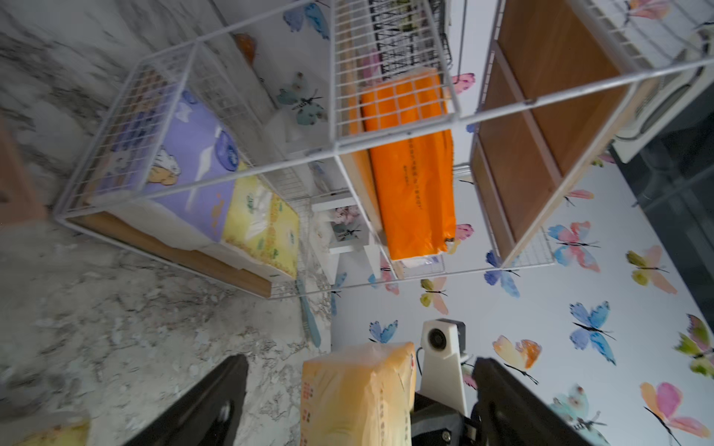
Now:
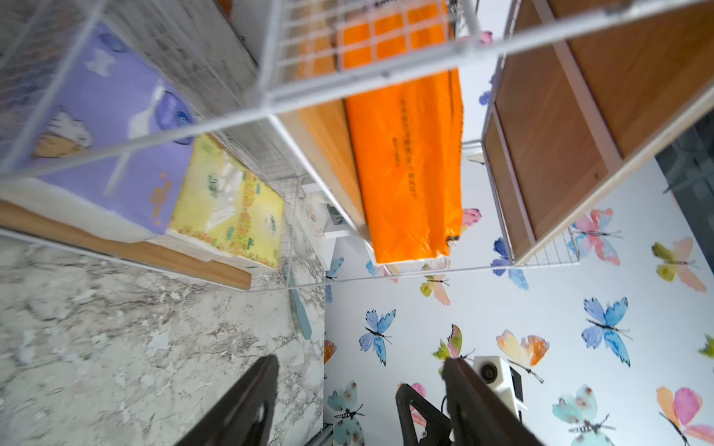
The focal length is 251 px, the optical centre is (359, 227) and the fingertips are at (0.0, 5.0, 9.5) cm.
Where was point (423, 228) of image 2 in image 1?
[427, 231]
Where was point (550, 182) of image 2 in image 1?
[522, 195]
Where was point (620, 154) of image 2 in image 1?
[561, 174]
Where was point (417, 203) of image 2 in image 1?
[422, 212]
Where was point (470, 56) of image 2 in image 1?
[456, 123]
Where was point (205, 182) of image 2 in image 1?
[245, 201]
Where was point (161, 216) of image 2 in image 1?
[217, 227]
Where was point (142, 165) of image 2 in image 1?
[207, 188]
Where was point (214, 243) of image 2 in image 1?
[249, 252]
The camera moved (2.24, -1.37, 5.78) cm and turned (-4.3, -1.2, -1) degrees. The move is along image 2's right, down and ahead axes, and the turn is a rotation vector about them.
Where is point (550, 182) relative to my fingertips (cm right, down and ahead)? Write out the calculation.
Match in image 1: (522, 195)
Lens distortion: small
With the camera's turn undone = (522, 195) rotated by (4.3, 1.2, 1) degrees = (532, 178)
Shift in x = 532 - 550 = -18 px
Pixels from centre = 532 - 359 = 173 px
Depth = (focal length * move right - pixels from centre * move ahead) / shift = (251 * 2.24 - 173 * 5.78) / (-18) = (562.24 - 999.94) / (-18) = -437.7 / (-18) = 24.3 cm
Right of the camera: about 18.5 cm
Down from the camera: about -4.1 cm
Offset = (right, down, depth) - fingertips = (18.5, -4.1, 24.3) - (0.0, 5.0, 9.5) = (18.5, -9.1, 14.8) cm
If I closed now, would that point be between the fingertips? no
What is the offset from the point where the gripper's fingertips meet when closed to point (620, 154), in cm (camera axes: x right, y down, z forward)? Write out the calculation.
Match in image 1: (561, 174)
Lens distortion: small
With the camera's turn undone = (561, 174) rotated by (4.3, 1.2, 1) degrees = (575, 157)
Shift in x = 575 - 620 = -45 px
Pixels from centre = 575 - 359 = 216 px
Depth = (focal length * move right - pixels from centre * move ahead) / shift = (251 * 2.24 - 216 * 5.78) / (-45) = (562.24 - 1248.48) / (-45) = -686.24 / (-45) = 15.2 cm
Right of the camera: about 15.9 cm
Down from the camera: about -4.2 cm
Offset = (right, down, depth) - fingertips = (15.9, -4.2, 15.2) - (0.0, 5.0, 9.5) = (15.9, -9.2, 5.7) cm
If I closed now, would that point be between the fingertips? no
